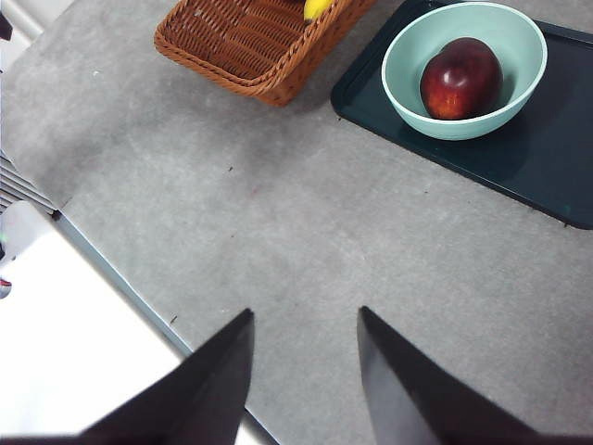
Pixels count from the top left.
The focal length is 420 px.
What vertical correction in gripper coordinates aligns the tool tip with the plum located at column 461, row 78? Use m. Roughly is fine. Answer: You'd move 0.06m up.
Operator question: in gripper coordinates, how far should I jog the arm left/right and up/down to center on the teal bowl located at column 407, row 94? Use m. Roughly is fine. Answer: It's 0.09m to the right and 0.04m up.
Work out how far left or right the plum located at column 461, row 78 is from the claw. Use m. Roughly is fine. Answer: 0.12m to the right, roughly.
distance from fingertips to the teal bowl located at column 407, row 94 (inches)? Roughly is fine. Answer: Approximately 12in.
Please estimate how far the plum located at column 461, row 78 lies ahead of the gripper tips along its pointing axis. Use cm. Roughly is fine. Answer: Around 23cm forward.
